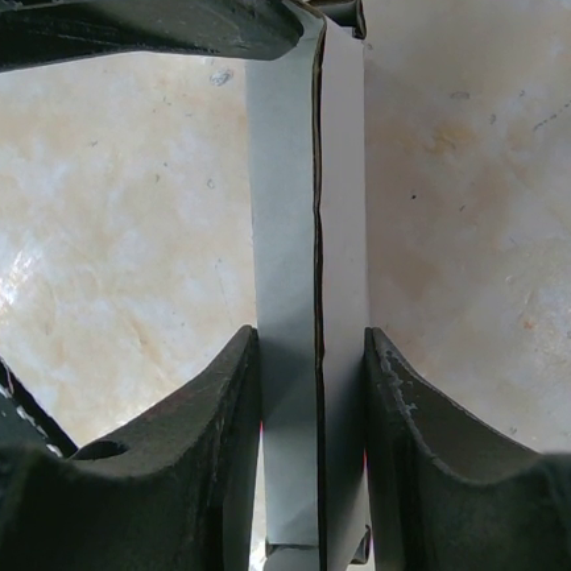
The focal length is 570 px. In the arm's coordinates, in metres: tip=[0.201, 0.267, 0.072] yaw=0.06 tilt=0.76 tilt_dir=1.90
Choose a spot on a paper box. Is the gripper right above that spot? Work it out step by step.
Paper box: pixel (303, 176)
Going straight down, the gripper lands at: (316, 336)
Offset right in the image ≈ 0.005 m (measured parallel to the ground, though from here the point appears left of the landing spot)
Offset up in the image ≈ 0.042 m
Image right, in the arm's axes = (cos(yaw), sin(yaw)) = (cos(0.06), sin(0.06)) = (0.998, 0.060)
Image up, in the arm's axes = (-sin(yaw), cos(yaw)) = (-0.060, 0.998)
Move = offset right × image right + offset up × image up = 0.005 × (0.998, 0.060) + 0.042 × (-0.060, 0.998) = (0.002, 0.042) m
Goal = tip + move = (0.201, 0.267) + (0.002, 0.042) = (0.203, 0.309) m
Length of the move = √(0.002² + 0.042²) = 0.042 m
Lined up (within 0.02 m)? 0.042 ≥ 0.02, so no
